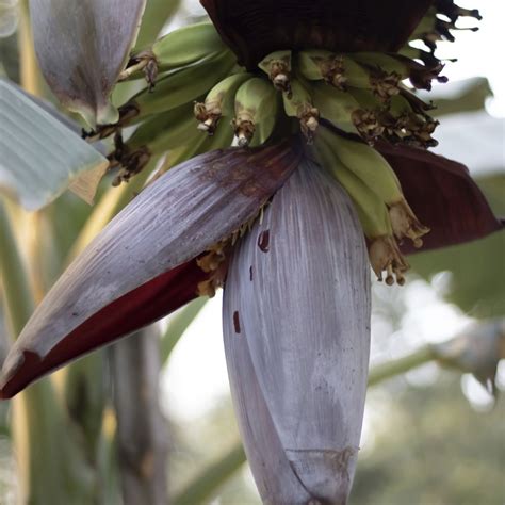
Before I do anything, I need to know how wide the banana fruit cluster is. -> about 18.5cm
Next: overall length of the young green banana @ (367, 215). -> about 10.3cm
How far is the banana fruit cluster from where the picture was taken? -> about 79.3cm
